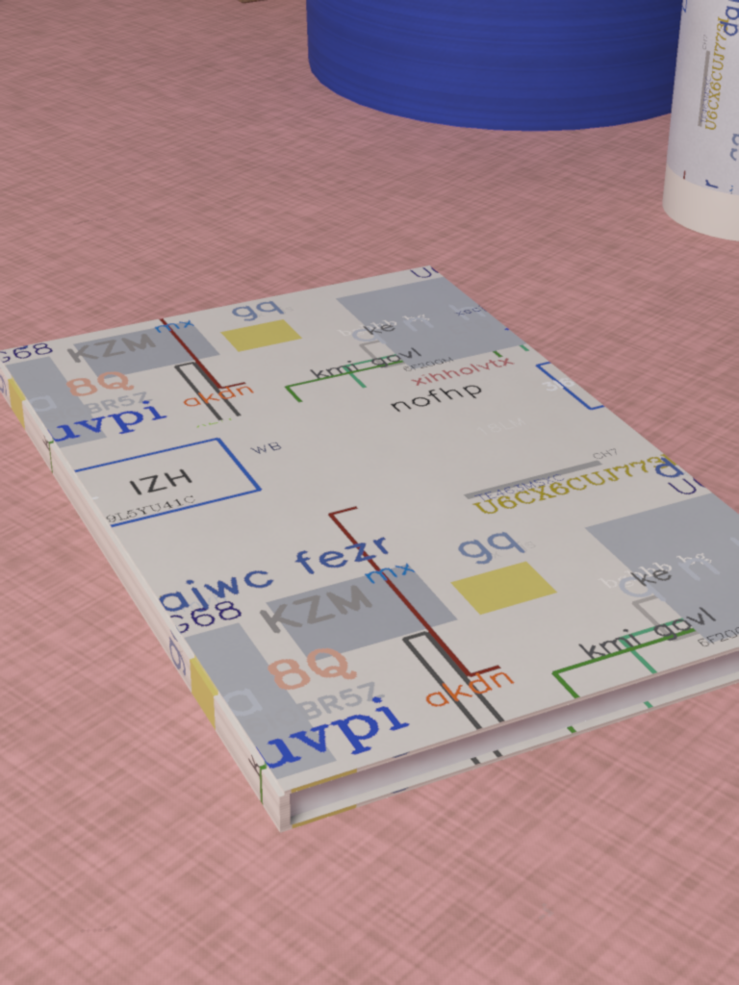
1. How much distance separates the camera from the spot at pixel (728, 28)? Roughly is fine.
50 centimeters.
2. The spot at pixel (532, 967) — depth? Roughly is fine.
28 centimeters.
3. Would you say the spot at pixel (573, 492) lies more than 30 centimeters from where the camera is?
Yes.
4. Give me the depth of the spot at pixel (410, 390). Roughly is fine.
43 centimeters.
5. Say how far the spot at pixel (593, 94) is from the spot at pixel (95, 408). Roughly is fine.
27 centimeters.
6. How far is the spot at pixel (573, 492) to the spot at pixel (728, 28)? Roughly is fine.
19 centimeters.
